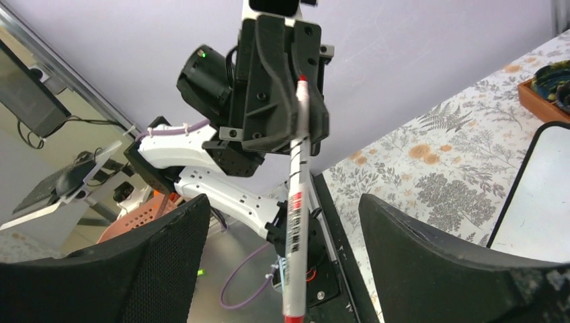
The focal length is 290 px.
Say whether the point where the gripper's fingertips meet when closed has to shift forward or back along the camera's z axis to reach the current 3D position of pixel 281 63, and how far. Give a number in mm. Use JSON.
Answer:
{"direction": "forward", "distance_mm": 45}

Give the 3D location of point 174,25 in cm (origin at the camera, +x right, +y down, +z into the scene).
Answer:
(-24.1, -29.7, 61.3)

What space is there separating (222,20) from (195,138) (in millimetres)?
345

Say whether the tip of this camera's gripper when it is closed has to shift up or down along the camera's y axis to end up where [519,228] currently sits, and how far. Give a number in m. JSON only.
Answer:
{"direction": "down", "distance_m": 0.060}

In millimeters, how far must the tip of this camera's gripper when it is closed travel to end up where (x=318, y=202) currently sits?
576

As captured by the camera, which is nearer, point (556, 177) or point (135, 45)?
point (556, 177)

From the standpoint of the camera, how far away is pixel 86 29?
59.8cm

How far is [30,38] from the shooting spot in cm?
58.2

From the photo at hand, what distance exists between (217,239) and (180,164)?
1.440 feet

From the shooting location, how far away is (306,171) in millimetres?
150

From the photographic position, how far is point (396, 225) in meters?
0.102

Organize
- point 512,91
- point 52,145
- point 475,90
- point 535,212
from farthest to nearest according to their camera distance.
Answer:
point 52,145 → point 475,90 → point 512,91 → point 535,212

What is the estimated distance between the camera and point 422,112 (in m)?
0.794

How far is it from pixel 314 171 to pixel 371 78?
300 millimetres

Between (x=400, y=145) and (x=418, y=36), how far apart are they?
0.262 m

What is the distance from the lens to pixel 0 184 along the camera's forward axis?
186.2 cm

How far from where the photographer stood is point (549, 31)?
2.343ft

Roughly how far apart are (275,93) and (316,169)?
2.170 feet

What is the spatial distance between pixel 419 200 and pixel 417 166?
94 millimetres

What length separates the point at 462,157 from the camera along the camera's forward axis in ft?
1.888

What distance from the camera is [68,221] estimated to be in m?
2.157

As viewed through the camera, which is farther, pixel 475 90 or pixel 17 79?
pixel 475 90

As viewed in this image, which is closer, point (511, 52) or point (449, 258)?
point (449, 258)

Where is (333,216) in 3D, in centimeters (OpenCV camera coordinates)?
(10.4, 11.7, 66.0)

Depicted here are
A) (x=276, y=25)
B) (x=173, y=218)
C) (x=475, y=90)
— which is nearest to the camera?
(x=173, y=218)

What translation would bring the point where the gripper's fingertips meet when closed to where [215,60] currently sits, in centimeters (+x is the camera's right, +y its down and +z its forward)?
(-7.2, -12.3, 14.3)

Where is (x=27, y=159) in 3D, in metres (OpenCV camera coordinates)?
(-1.892, -0.037, 2.086)
